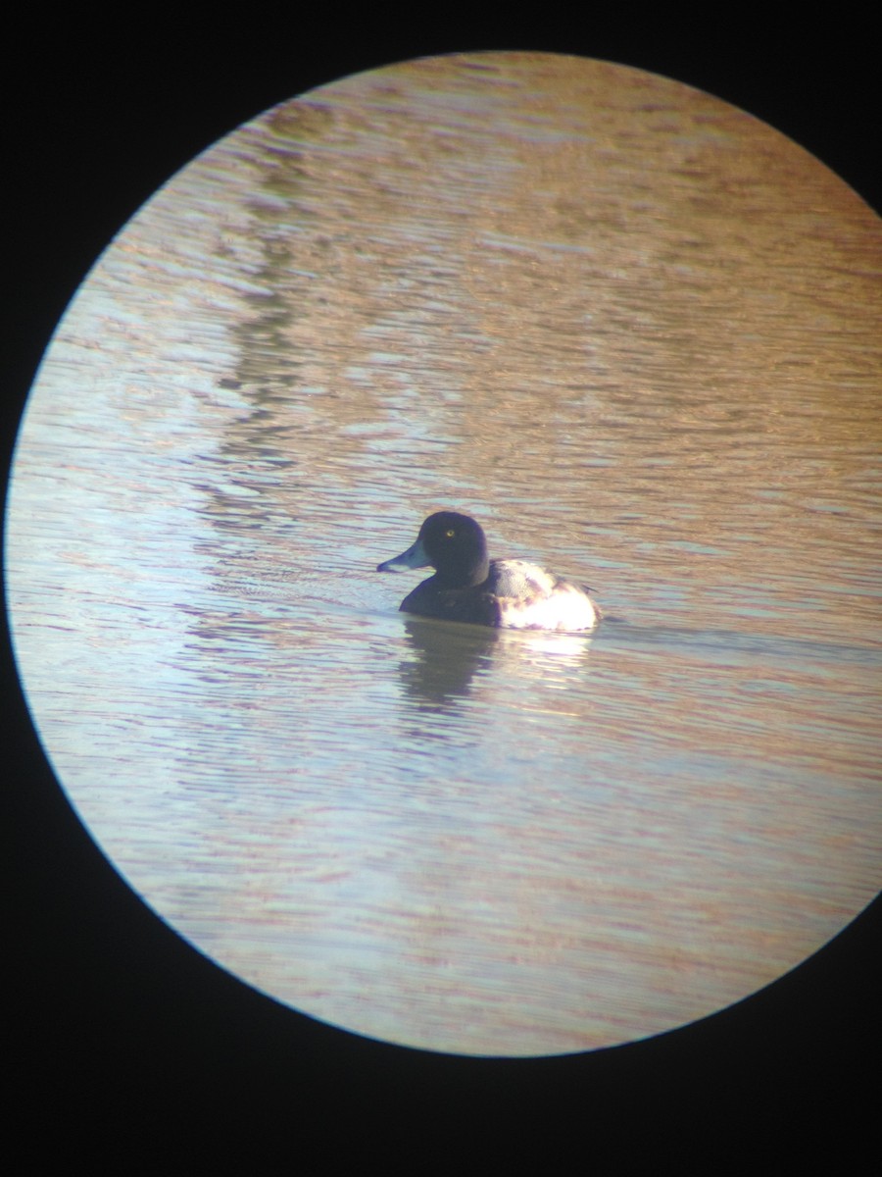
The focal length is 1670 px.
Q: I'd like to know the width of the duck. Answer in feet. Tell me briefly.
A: 0.5 ft
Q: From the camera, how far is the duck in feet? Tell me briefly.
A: 8.7 ft, roughly.
